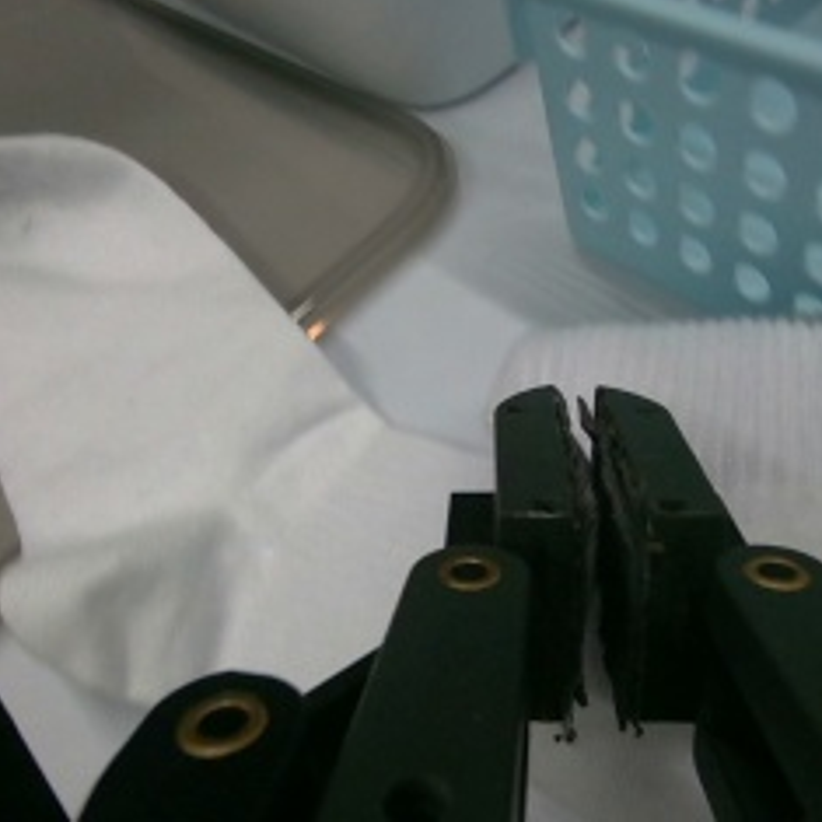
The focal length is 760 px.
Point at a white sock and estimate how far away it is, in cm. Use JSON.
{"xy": [229, 508], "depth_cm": 17.0}
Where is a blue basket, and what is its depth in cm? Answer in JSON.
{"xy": [795, 180], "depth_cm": 13.5}
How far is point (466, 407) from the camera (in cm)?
18.8
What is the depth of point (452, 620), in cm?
6.3
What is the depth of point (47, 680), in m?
0.164
